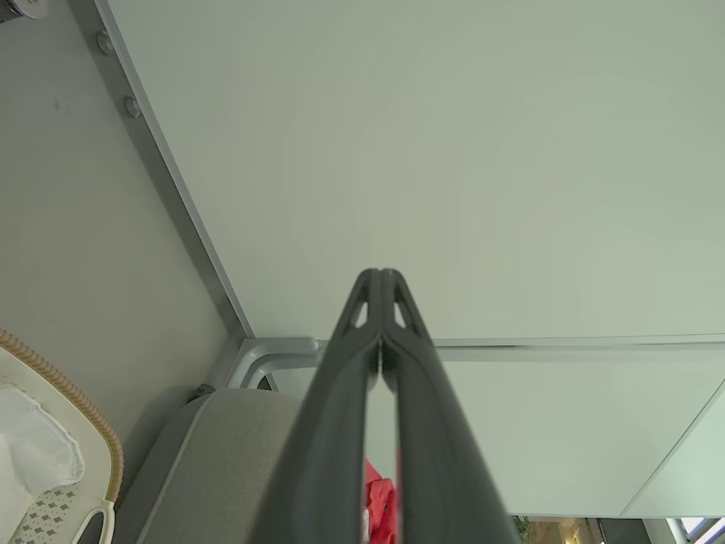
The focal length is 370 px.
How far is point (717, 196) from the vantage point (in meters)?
0.56

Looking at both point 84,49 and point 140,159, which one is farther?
point 140,159

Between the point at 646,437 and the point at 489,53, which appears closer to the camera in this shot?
the point at 489,53

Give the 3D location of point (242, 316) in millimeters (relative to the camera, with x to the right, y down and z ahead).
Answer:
(-281, 104, 861)

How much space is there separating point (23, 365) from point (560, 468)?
118.8 centimetres

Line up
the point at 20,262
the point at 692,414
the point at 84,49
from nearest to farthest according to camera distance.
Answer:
1. the point at 20,262
2. the point at 84,49
3. the point at 692,414

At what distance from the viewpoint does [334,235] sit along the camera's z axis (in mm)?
722

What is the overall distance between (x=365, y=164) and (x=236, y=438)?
0.54 metres

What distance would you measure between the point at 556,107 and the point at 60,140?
0.76 m

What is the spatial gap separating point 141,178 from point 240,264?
0.814 feet

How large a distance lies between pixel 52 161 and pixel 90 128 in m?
0.10

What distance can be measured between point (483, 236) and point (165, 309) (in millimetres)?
652

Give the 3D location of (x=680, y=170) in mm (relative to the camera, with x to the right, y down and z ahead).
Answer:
(505, -162, 557)

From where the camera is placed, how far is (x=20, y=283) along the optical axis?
0.48 metres

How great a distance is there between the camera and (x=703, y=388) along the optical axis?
2.481 feet

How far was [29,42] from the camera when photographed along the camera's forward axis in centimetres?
50.2

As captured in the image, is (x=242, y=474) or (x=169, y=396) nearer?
(x=242, y=474)

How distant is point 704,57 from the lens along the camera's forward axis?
46.9 cm

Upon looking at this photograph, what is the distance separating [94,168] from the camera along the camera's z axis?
0.61 m

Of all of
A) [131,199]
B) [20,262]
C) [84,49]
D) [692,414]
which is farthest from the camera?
[692,414]

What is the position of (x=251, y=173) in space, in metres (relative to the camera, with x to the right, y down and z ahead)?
(-0.199, -0.177, 0.665)

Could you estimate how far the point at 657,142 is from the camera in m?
0.55

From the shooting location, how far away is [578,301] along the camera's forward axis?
74.0 cm
